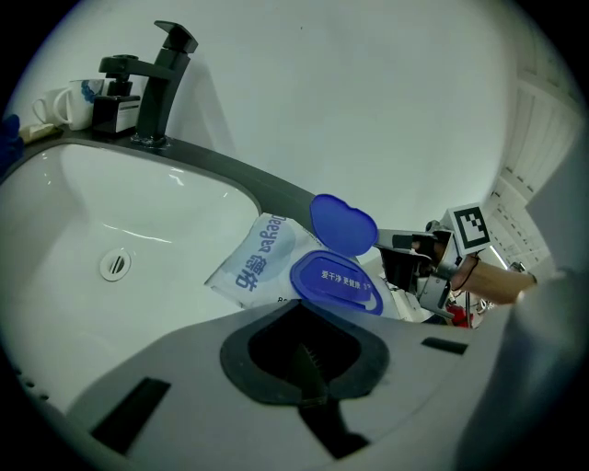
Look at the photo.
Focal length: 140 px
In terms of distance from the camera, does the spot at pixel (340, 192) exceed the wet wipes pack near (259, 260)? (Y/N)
Y
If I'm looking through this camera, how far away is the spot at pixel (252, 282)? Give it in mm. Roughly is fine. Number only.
90
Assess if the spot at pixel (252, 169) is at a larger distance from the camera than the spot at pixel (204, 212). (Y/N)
Y
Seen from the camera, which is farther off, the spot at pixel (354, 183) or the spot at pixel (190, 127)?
spot at pixel (354, 183)
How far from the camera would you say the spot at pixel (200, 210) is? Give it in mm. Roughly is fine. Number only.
195
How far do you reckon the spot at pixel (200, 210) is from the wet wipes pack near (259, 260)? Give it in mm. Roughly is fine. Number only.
167
